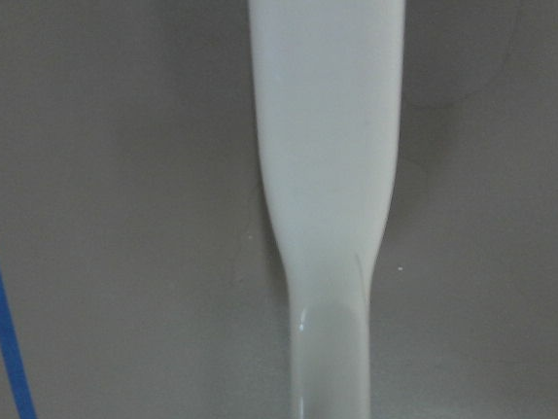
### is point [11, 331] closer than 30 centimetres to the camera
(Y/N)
Y.

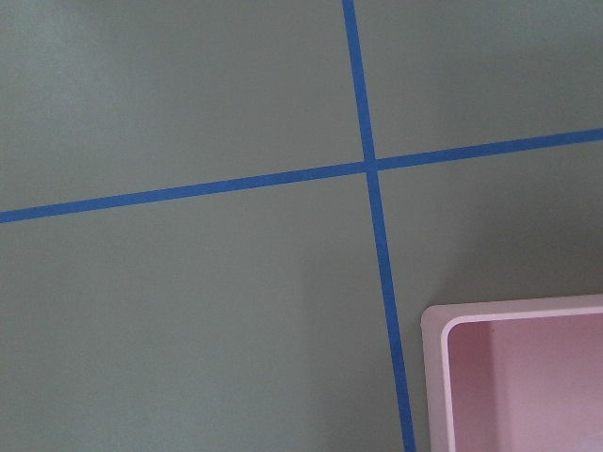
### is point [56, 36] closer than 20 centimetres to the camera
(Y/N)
N.

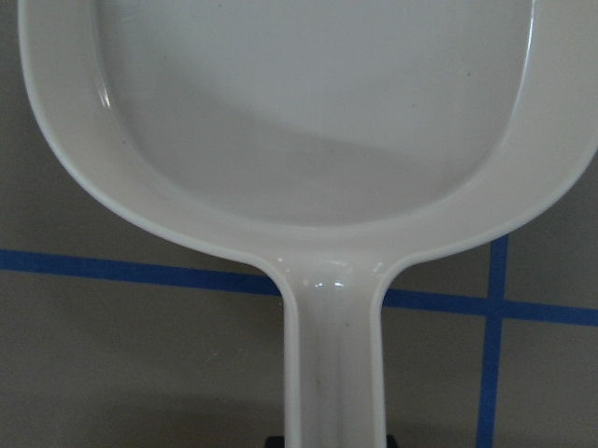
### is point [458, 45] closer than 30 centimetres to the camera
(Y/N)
Y.

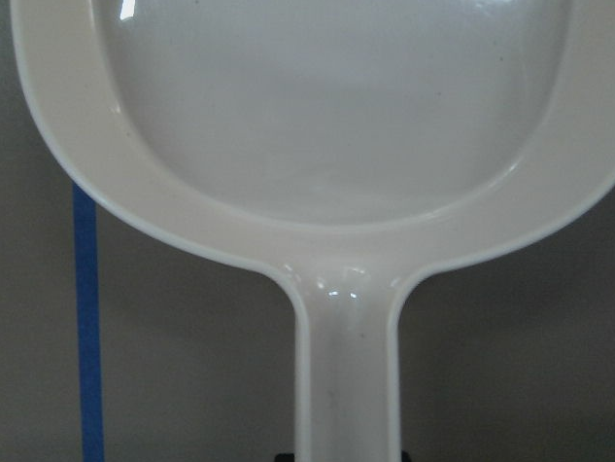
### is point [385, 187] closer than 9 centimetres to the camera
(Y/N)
N.

